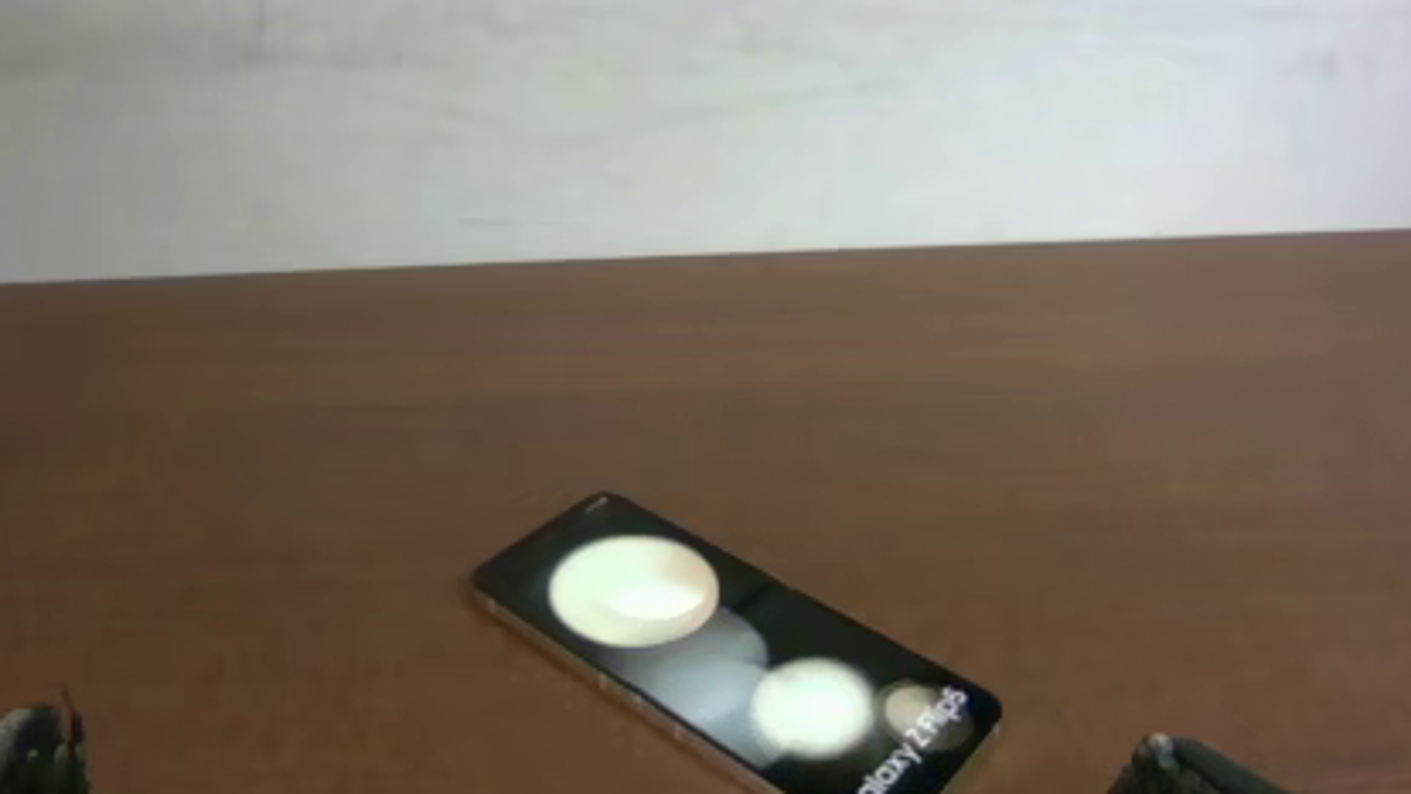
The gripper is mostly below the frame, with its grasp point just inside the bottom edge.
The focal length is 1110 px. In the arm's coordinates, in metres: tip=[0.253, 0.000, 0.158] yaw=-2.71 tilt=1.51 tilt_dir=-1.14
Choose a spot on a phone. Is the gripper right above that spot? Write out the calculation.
Phone: at (843, 724)
Going straight down, the gripper lands: below the picture
Offset right in the picture ≈ 0.056 m
Offset up in the picture ≈ 0.166 m
Picture right, in the arm's axes = (cos(yaw), sin(yaw)) = (cos(-2.71), sin(-2.71)) = (-0.908, -0.418)
Picture up, in the arm's axes = (-sin(yaw), cos(yaw)) = (0.418, -0.908)
Move = offset right × picture right + offset up × picture up = 0.056 × (-0.908, -0.418) + 0.166 × (0.418, -0.908) = (0.019, -0.174) m
New position = tip + move = (0.253, 0.000) + (0.019, -0.174) = (0.272, -0.174) m
Distance to move = √(0.019² + (-0.174)²) = 0.175 m
Lined up (within 0.02 m)? 0.175 ≥ 0.02, so no
